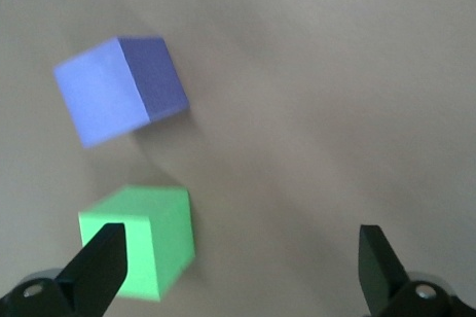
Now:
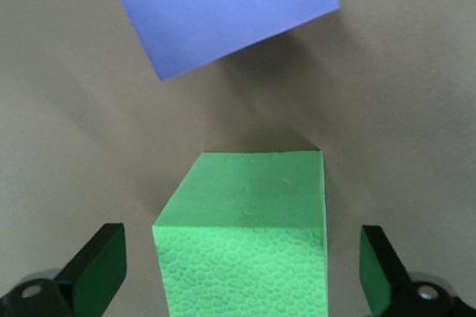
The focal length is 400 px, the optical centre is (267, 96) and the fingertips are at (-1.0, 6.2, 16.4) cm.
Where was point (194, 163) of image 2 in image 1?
[118, 189]
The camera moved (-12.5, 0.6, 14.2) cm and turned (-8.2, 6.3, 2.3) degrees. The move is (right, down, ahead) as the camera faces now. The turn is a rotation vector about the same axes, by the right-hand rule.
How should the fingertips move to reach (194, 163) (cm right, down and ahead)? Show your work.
Same point in image 1: (118, 189)
Lens distortion: small
With the camera's turn undone = (118, 189) rotated by (8.2, -6.3, -2.3) degrees = (73, 140)
Parallax in x = 73 - 194 = -121 px
Pixels from centre = 73 - 267 = -194 px
Depth = (focal length * move right - pixels from centre * move ahead) / parallax = (400 * (-12.5) - (-194) * 14.2) / (-121) = (-5000 - (-2754.8)) / (-121) = -2245.2 / (-121) = 18.6 cm
Right of the camera = (x - centre x) * depth / focal length = (194 - 267) * 18.6 / 400 = -3.4 cm
Down from the camera = (y - centre y) * depth / focal length = (163 - 96) * 18.6 / 400 = 3.1 cm
Offset = (right, down, depth) - fingertips = (-3.4, 3.1, 18.6) - (-1.0, 6.2, 16.4) = (-2.4, -3.1, 2.2) cm
Between the fingers? no
